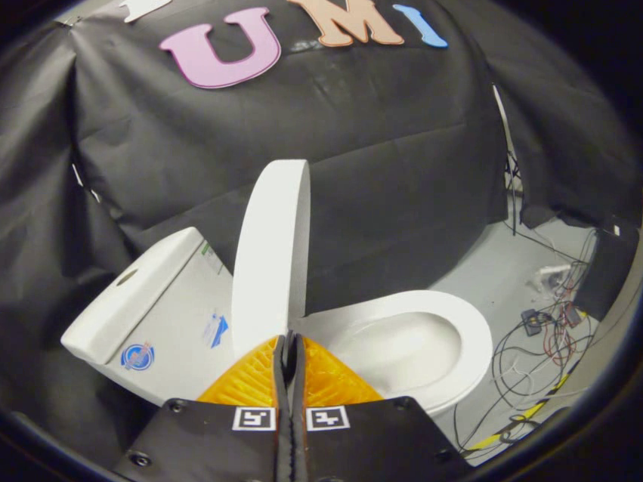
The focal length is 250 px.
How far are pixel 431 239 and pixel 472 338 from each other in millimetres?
564

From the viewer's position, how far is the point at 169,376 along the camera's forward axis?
23.0 cm

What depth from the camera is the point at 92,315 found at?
0.202 metres

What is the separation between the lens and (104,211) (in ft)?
1.415

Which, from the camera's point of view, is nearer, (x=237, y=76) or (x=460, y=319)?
(x=460, y=319)

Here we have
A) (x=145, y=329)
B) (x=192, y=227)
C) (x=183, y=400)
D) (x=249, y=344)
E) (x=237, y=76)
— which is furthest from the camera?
(x=237, y=76)

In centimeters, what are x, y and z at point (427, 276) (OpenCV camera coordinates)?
(43.2, 16.0, 93.4)

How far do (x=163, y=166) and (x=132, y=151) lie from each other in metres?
0.110

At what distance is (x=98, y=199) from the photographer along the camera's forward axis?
432 millimetres

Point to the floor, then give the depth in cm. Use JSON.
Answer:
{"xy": [493, 268], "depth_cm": 88.4}

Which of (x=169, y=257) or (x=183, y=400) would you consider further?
(x=169, y=257)

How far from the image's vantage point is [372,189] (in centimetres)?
69.9

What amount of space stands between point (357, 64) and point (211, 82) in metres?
0.403

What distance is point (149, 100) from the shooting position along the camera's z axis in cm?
43.3

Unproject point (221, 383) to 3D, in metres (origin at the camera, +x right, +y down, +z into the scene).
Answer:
(-0.040, 0.069, 0.081)

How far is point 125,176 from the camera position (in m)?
0.474

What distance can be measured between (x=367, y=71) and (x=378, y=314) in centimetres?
72.4

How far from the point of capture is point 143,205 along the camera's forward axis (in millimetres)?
521

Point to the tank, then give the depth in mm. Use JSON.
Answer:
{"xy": [137, 302], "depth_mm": 236}

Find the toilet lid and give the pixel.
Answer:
(273, 254)
